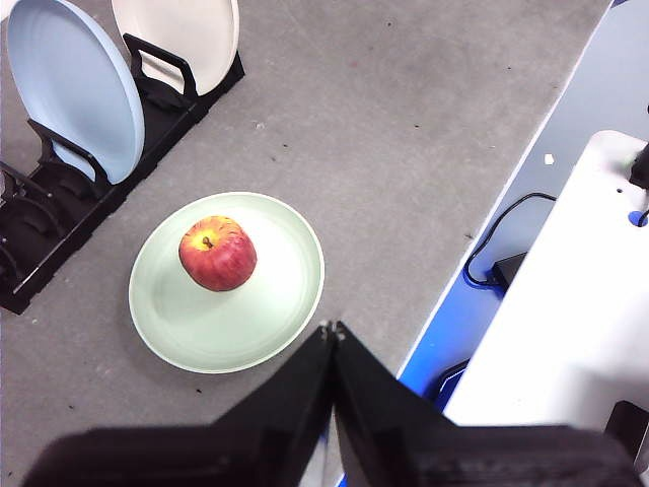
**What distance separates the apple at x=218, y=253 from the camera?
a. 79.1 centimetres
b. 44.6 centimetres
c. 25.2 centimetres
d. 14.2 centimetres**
b

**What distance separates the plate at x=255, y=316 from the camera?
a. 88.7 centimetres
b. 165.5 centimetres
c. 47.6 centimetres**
c

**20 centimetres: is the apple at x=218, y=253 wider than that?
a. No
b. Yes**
a

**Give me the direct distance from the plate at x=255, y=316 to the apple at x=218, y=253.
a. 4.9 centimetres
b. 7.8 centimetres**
b

